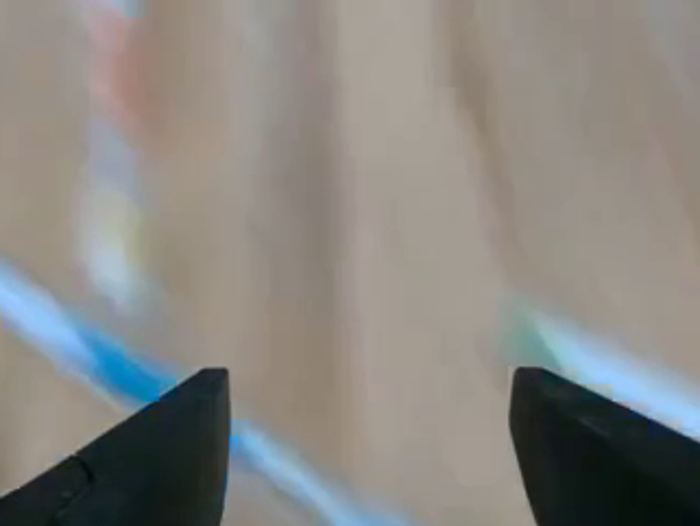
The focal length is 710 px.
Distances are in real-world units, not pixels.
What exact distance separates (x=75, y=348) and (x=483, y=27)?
16.1 centimetres

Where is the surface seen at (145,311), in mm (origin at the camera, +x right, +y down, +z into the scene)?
(-60, 14, 200)

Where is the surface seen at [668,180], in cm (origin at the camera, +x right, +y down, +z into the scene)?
(8.7, -2.3, 20.1)

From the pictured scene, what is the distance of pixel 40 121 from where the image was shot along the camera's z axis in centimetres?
23.6

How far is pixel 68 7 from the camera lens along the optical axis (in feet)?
0.851

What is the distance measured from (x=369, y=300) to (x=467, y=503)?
0.058 metres

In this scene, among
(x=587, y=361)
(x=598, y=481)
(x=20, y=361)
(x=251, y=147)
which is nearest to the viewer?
(x=598, y=481)

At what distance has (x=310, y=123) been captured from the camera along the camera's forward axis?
22.3cm

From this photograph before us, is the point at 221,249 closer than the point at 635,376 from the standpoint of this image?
No

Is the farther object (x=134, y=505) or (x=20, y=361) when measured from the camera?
(x=20, y=361)

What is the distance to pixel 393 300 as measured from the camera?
19.3cm

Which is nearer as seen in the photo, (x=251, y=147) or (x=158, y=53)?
(x=251, y=147)

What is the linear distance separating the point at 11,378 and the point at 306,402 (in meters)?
0.087

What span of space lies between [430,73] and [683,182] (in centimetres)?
8.1

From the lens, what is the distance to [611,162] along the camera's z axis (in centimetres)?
20.5

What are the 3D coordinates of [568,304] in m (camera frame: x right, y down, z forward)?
(0.056, 0.011, 0.188)

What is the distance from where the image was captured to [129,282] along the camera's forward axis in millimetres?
204

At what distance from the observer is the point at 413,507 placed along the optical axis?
6.66 inches

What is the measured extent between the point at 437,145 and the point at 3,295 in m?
0.138

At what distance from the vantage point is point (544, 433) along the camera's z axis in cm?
9.6

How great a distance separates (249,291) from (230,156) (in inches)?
1.89

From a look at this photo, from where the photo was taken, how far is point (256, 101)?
0.229m

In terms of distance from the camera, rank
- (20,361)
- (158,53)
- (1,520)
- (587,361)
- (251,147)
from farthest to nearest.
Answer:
(158,53) > (251,147) > (20,361) > (587,361) > (1,520)
